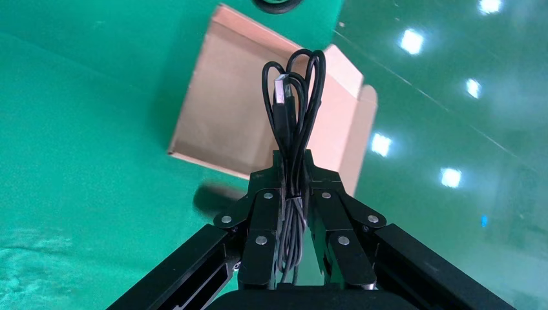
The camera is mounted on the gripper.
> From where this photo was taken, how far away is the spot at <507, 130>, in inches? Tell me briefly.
Somewhere near 36.5 inches.
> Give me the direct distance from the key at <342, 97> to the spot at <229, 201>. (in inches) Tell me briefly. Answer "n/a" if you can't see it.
n/a
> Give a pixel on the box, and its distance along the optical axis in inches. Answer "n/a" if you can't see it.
<240, 116>, 19.3 inches
